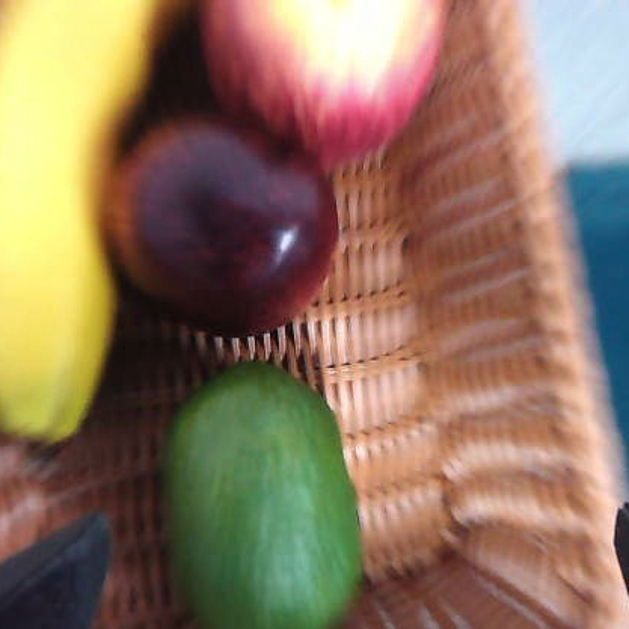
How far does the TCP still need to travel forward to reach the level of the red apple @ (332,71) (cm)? 9.6
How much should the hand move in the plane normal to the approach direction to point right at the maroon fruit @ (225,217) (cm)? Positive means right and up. (-3.7, 4.4)
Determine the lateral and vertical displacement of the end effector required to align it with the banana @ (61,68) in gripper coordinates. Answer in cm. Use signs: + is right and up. (-8.6, 8.1)
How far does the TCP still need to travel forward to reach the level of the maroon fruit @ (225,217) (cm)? 7.5
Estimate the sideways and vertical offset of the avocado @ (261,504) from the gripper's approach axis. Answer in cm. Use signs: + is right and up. (-2.7, -2.3)
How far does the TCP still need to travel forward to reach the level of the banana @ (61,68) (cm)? 10.4
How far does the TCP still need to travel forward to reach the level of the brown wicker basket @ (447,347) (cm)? 12.4
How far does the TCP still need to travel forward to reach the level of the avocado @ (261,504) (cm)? 4.4
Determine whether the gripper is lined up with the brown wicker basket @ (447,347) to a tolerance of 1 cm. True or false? false
